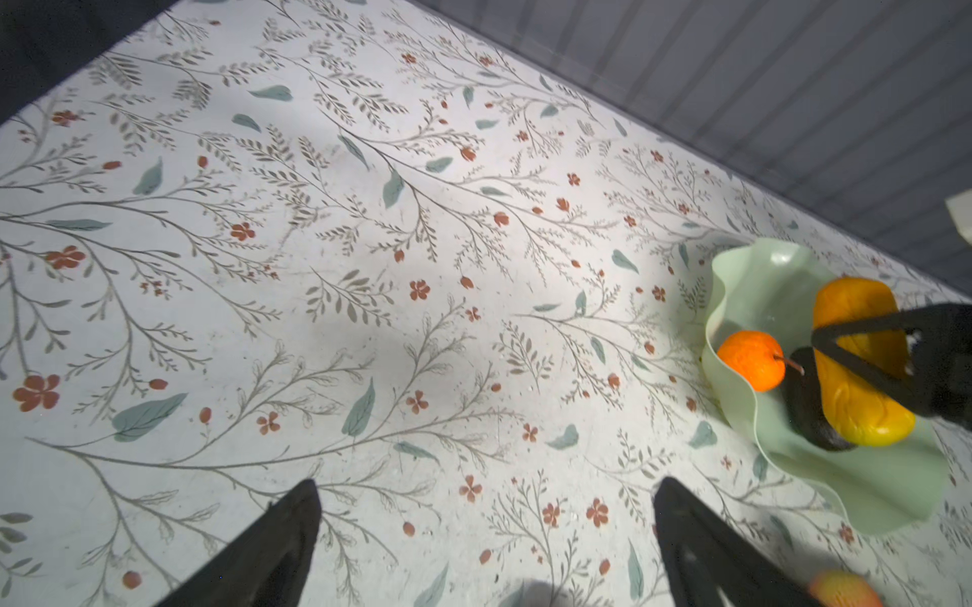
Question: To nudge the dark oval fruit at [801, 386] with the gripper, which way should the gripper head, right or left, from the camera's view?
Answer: right

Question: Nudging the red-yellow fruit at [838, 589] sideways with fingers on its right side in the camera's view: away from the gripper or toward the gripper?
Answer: toward the gripper

